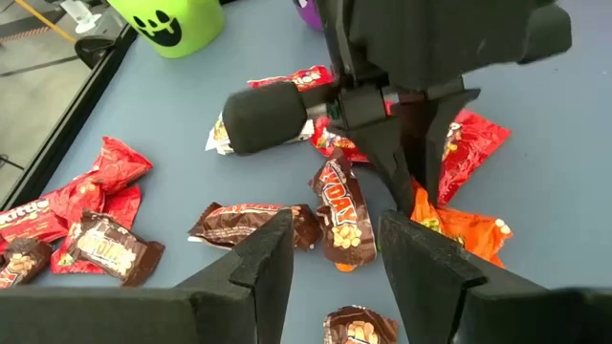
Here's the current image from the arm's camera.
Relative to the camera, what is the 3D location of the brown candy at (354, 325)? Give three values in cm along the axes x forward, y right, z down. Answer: 16.6, 2.5, 8.1
